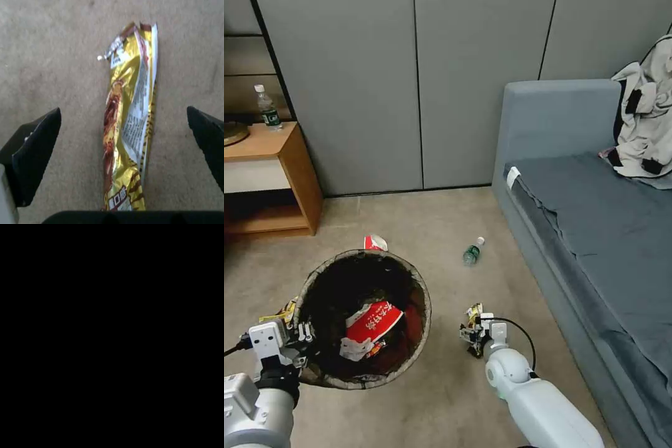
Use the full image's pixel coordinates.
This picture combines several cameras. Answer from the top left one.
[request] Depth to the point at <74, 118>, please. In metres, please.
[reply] 0.173
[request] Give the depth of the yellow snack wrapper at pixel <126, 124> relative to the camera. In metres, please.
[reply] 0.138
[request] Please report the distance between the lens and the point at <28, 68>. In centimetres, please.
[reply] 20.0
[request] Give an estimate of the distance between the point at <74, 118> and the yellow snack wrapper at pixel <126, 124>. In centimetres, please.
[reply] 6.6
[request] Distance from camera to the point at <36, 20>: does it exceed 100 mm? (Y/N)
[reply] Y
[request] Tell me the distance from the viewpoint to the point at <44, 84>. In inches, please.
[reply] 7.5
